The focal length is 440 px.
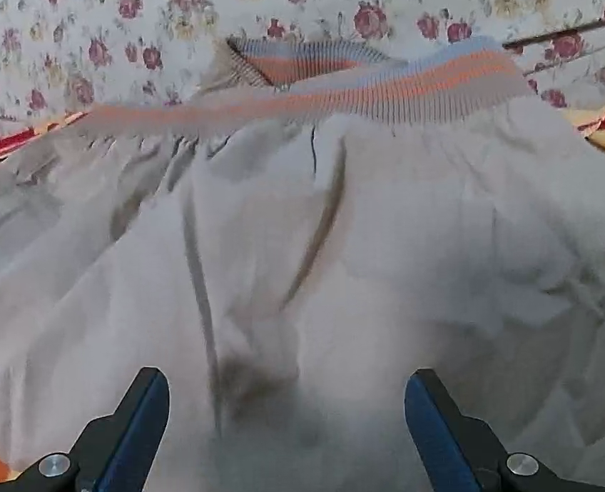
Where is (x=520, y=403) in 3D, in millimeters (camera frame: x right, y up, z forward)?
(71, -50, 124)

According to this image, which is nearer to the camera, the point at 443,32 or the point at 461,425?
the point at 461,425

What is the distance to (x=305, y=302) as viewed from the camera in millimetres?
165

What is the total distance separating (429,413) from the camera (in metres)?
0.095

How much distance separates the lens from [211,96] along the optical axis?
319 millimetres

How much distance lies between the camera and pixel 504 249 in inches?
6.27

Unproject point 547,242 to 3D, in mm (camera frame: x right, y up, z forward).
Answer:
(97, 2, 156)

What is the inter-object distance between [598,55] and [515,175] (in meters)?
0.182

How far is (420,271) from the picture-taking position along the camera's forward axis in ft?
0.529

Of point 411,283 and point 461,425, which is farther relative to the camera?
point 411,283

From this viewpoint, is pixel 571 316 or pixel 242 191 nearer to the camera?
pixel 571 316

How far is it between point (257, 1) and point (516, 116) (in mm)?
219

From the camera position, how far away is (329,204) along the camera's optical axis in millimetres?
191

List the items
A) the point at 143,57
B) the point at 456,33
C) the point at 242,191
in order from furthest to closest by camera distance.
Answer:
the point at 143,57 > the point at 456,33 > the point at 242,191

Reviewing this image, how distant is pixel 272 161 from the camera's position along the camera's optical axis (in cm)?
22.0

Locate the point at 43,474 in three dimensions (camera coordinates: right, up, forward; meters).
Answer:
(-0.048, -0.043, 0.064)

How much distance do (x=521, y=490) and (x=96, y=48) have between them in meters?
0.451

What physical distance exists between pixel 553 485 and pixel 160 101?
1.309 feet

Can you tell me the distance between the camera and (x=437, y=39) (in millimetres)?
286

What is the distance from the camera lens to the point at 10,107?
1.408 feet

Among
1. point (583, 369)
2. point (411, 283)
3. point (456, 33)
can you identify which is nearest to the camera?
point (583, 369)

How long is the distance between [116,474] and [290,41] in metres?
0.318

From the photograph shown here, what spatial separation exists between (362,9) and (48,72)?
33.0 cm
